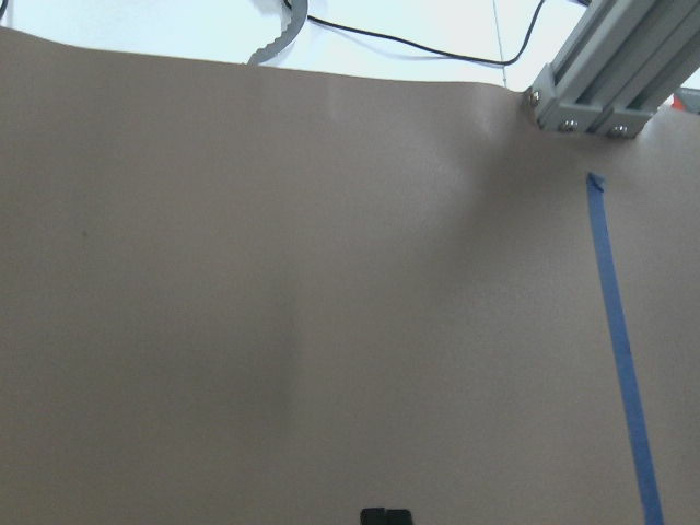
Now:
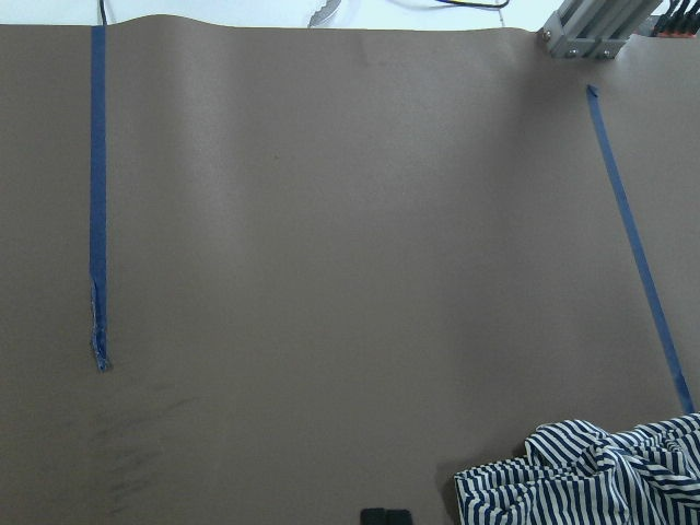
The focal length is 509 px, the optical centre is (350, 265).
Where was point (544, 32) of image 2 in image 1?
[531, 92]
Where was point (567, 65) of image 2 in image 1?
[562, 141]
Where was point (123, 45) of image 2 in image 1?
out of view
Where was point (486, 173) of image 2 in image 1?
[407, 288]
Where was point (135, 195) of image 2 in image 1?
out of view
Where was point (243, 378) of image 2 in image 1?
out of view
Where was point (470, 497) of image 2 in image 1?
out of view
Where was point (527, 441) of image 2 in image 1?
out of view
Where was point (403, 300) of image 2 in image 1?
[218, 487]
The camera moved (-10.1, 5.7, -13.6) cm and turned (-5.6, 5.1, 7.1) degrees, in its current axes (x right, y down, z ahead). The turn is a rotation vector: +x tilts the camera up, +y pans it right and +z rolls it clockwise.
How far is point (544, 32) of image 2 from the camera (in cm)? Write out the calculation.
In image 1: (531, 92)
Lens distortion: small
Corrected for the turn = (531, 92) rotated by (5.6, -5.1, -7.1) degrees = (462, 21)
Shift in x = 462 − 544 = -82 px
Pixels from centre = 462 − 350 = 112 px
Depth = (focal length × move right − pixels from centre × move ahead) ÷ shift = (509 × (-10.1) − 112 × (-13.6)) ÷ (-82) = (-5140.9 − (-1523.2)) ÷ (-82) = -3617.7 ÷ (-82) = 44.1 cm
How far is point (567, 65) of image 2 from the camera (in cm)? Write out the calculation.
In image 1: (562, 141)
Lens distortion: small
Corrected for the turn = (562, 141) rotated by (5.6, -5.1, -7.1) degrees = (497, 69)
Shift in x = 497 − 567 = -70 px
Pixels from centre = 497 − 350 = 147 px
Depth = (focal length × move right − pixels from centre × move ahead) ÷ shift = (509 × (-10.1) − 147 × (-13.6)) ÷ (-70) = (-5140.9 − (-1999.2)) ÷ (-70) = -3141.7 ÷ (-70) = 44.9 cm
